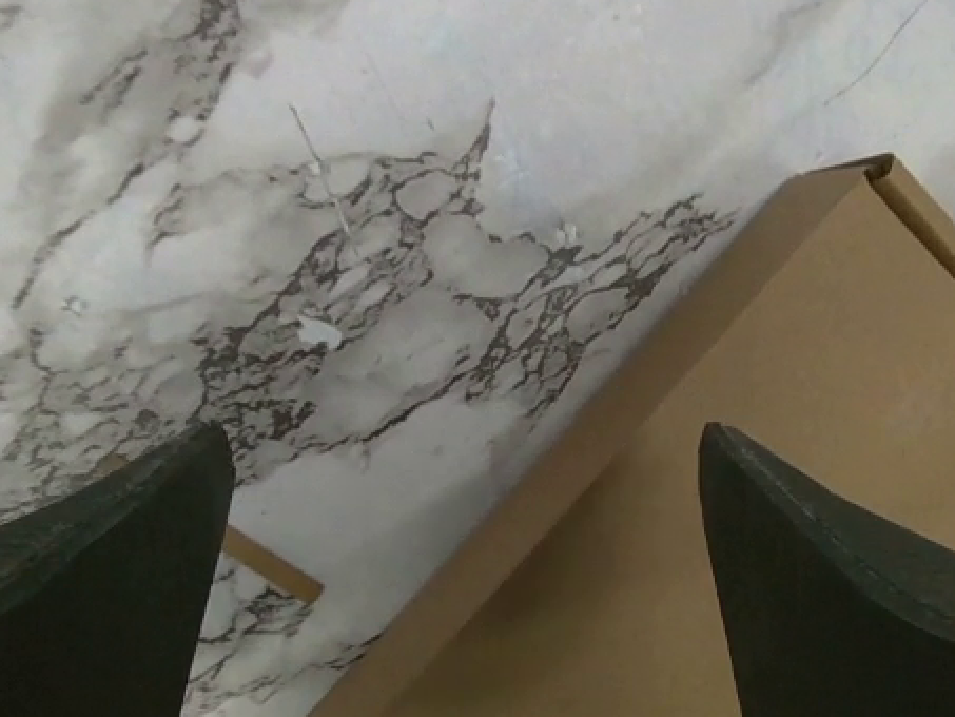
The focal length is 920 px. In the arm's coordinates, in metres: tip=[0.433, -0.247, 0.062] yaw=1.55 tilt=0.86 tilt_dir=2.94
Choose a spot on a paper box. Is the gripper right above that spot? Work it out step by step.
Paper box: at (538, 707)
Spot straight below the gripper: (427, 413)
Offset right in the picture ~ 0.015 m
Offset up in the picture ~ -0.051 m
Picture right, in the arm's axes = (cos(yaw), sin(yaw)) = (cos(1.55), sin(1.55)) = (0.021, 1.000)
Picture up, in the arm's axes = (-sin(yaw), cos(yaw)) = (-1.000, 0.021)
Move = offset right * picture right + offset up * picture up = 0.015 * (0.021, 1.000) + (-0.051) * (-1.000, 0.021) = (0.051, 0.014) m
Goal = tip + move = (0.433, -0.247) + (0.051, 0.014) = (0.484, -0.233) m
Distance to move = sqrt(0.051**2 + 0.014**2) = 0.053 m
Lined up (within 0.02 m)? 0.053 >= 0.02, so no
